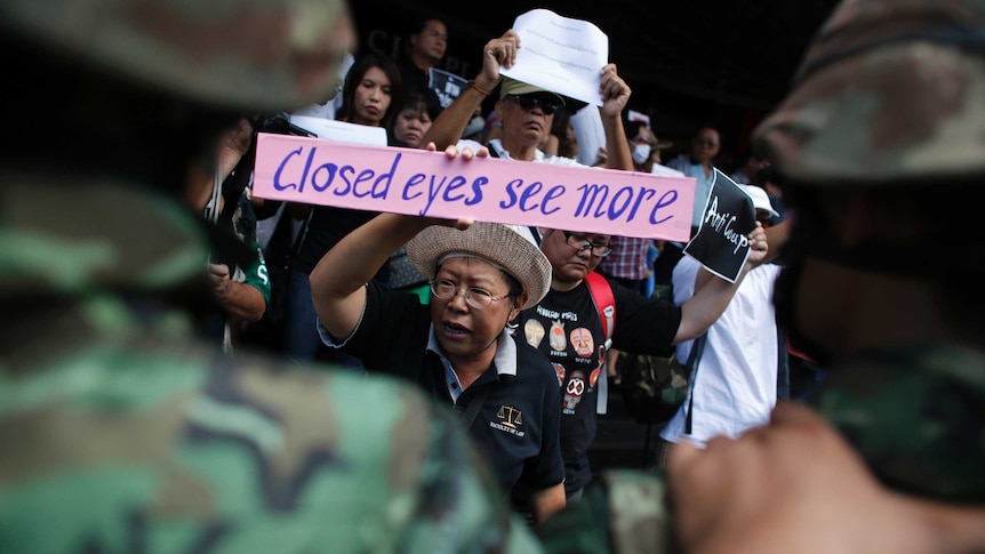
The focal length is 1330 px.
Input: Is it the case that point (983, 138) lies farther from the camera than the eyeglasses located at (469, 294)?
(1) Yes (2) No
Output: 2
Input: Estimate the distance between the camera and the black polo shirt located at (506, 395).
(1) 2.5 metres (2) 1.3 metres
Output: 1
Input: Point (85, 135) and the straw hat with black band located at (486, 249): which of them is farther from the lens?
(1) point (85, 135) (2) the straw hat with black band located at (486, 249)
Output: 2
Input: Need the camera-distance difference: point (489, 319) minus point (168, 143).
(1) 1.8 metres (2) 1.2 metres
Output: 2
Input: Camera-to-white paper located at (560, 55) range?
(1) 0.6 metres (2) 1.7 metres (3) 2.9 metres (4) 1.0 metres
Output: 3
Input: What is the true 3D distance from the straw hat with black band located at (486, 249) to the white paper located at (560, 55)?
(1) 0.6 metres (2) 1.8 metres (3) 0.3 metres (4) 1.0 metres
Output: 1
